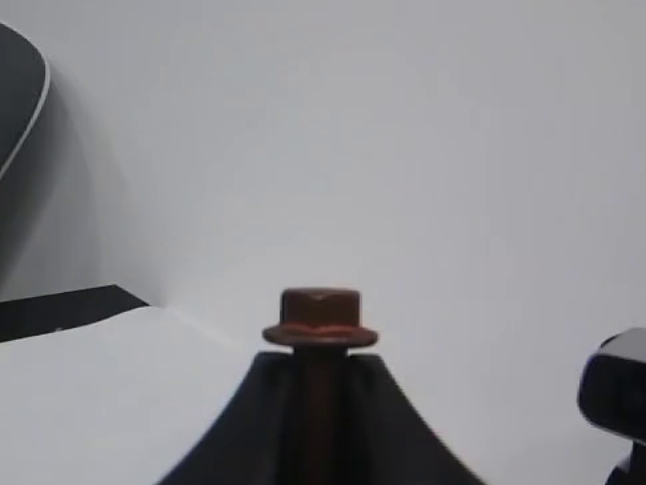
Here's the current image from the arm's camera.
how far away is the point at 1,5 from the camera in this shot 0.871 m
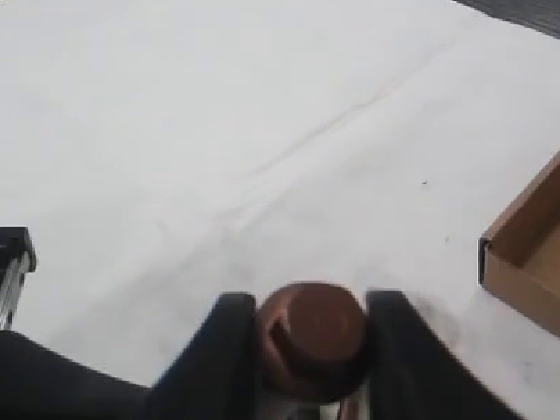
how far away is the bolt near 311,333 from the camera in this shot 0.108 m
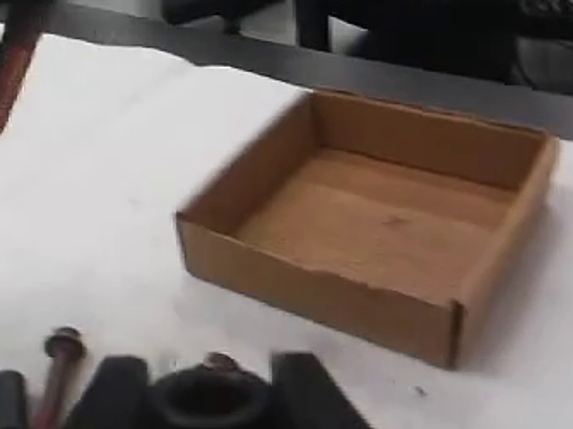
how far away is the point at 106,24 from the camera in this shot 0.744 m
